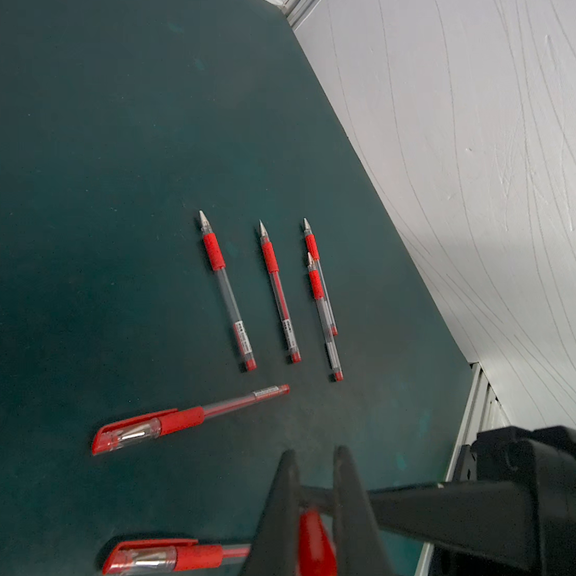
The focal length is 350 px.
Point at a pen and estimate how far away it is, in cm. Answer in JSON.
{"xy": [266, 242], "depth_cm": 34.7}
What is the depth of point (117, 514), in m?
0.186
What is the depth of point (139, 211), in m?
0.265
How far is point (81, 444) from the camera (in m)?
0.186
